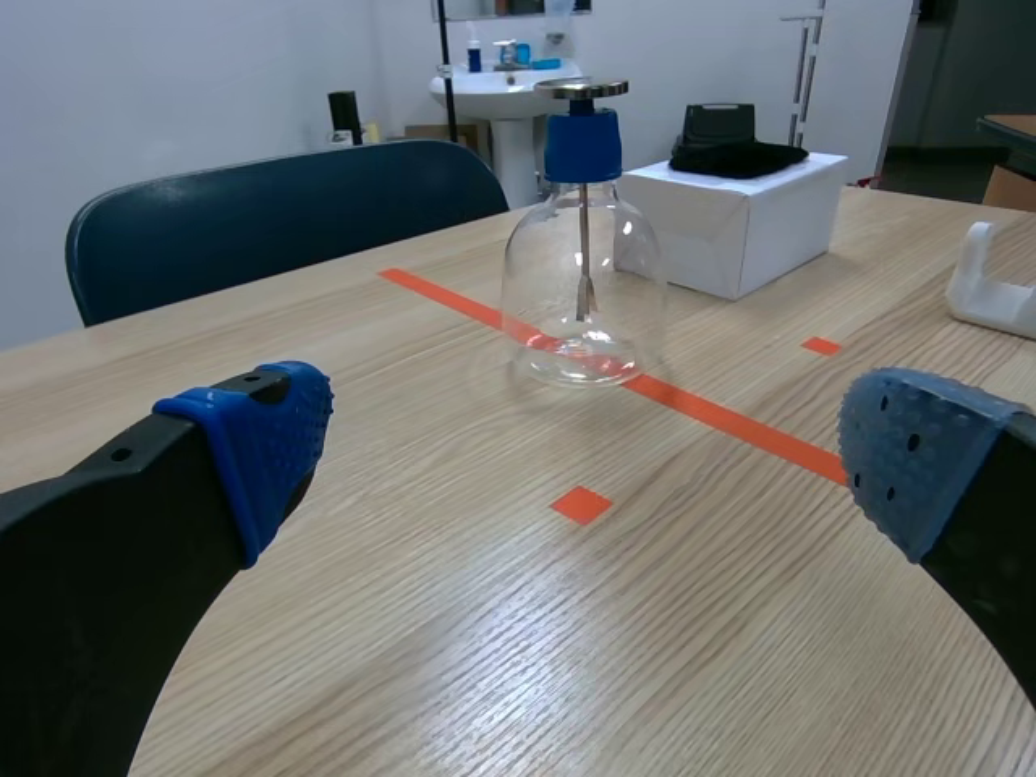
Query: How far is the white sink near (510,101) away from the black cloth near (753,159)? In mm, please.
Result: The distance is about 1975 mm.
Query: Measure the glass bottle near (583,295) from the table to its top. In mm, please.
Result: I'd say 134 mm.
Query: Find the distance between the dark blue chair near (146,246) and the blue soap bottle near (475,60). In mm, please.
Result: My estimate is 2221 mm.
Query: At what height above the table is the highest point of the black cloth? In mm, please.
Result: It reaches 87 mm.
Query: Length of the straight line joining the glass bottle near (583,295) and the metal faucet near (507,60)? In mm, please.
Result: That's roughly 2470 mm.
